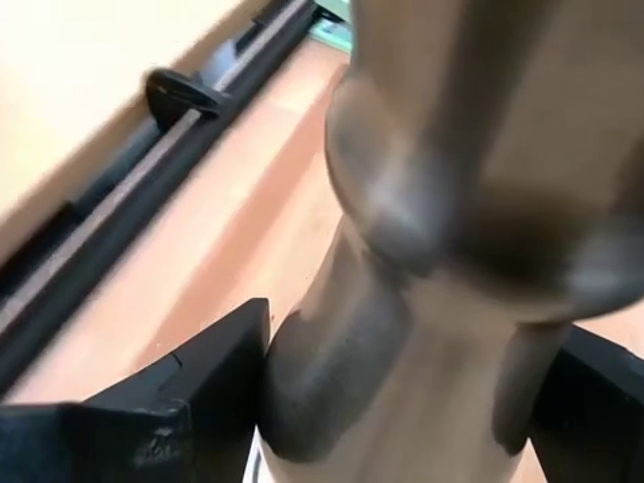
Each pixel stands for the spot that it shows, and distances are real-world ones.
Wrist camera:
dist point column 110, row 142 to point column 624, row 354: 35.8 centimetres
farther from lens, point column 586, row 55 or point column 251, row 207: point column 251, row 207
camera depth of point column 472, row 442: 7.2 centimetres
estimated depth of point column 454, row 419: 6.9 centimetres
measured depth of point column 110, row 142: 34.3 centimetres
